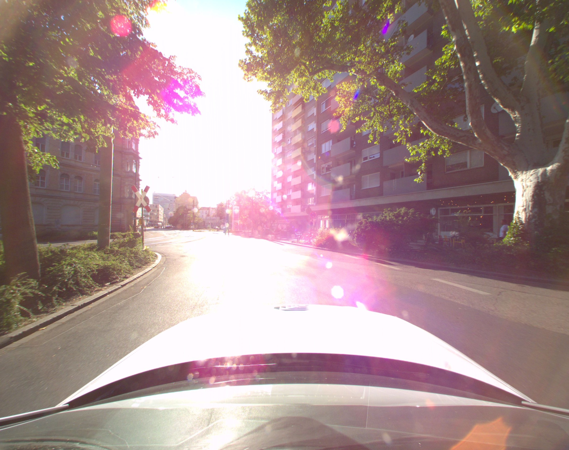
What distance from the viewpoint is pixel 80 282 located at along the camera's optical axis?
477cm

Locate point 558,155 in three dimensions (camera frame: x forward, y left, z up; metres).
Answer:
(6.17, -7.82, 1.95)

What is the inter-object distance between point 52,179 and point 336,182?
116 ft

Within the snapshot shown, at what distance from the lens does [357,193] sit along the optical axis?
22.9 meters

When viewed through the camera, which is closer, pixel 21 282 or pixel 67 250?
pixel 21 282

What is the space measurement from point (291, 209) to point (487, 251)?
3666 cm

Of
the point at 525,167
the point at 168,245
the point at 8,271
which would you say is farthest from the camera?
the point at 168,245

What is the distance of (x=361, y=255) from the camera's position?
38.4 feet

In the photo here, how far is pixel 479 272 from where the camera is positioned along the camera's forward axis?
23.6 feet

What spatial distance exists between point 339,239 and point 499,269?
349 inches

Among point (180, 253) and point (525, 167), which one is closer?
point (525, 167)

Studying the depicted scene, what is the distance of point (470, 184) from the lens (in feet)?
43.5

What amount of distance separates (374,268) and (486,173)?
1250 cm

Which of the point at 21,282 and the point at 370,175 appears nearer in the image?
the point at 21,282

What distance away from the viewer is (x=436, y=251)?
34.4 ft

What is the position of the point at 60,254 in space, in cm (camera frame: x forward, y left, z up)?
(529, 566, -76)

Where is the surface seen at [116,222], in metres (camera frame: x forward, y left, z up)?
(33.04, 26.76, 0.14)

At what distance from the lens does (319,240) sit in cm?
1622

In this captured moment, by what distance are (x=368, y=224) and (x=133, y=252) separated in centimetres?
1137

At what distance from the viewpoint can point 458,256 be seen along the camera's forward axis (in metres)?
8.41

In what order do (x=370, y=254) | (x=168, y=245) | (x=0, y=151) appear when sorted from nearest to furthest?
(x=0, y=151), (x=370, y=254), (x=168, y=245)

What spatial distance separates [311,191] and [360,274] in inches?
1301

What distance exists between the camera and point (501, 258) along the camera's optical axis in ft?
23.3
